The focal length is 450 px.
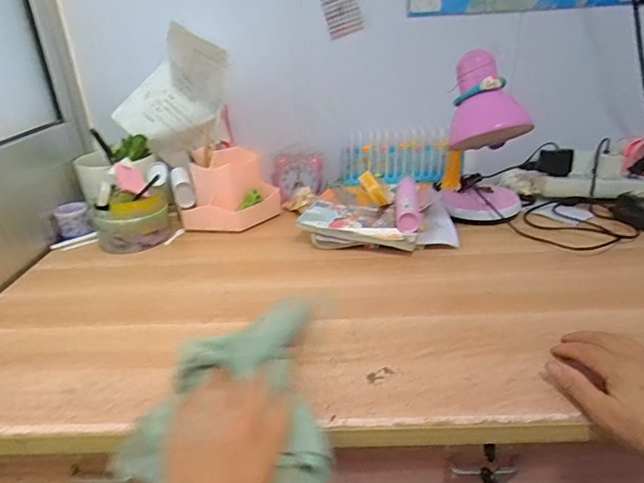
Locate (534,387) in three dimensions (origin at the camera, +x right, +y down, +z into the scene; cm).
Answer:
(20.0, 13.7, 42.6)

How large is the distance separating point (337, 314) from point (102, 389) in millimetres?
266

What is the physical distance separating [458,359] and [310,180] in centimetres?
50.2

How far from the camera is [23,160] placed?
72.6 centimetres

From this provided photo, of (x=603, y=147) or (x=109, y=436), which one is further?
(x=603, y=147)

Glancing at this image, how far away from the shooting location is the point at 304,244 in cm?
71.5

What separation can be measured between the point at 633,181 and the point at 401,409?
0.677m

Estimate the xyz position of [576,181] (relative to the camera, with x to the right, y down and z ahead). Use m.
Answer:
(0.451, -0.106, 0.810)

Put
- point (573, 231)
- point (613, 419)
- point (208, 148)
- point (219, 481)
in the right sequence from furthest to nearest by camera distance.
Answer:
point (208, 148)
point (573, 231)
point (613, 419)
point (219, 481)

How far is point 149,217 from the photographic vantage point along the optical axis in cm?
71.4

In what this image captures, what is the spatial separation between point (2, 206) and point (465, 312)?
2.186ft

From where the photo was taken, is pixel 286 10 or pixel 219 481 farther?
pixel 286 10

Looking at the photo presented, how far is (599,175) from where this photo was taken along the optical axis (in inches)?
32.44

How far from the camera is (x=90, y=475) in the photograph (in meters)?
0.467

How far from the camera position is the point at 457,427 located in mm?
391

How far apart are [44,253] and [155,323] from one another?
0.320m

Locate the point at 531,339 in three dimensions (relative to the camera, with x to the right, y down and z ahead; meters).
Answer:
(0.225, 0.105, 0.487)

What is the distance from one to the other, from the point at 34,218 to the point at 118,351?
1.208 ft

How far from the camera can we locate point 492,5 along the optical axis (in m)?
0.777

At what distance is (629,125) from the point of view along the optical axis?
85.4 cm

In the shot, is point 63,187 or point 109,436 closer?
point 109,436

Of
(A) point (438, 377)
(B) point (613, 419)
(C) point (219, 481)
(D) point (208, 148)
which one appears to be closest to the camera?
(C) point (219, 481)

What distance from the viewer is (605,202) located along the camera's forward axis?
77.2 centimetres
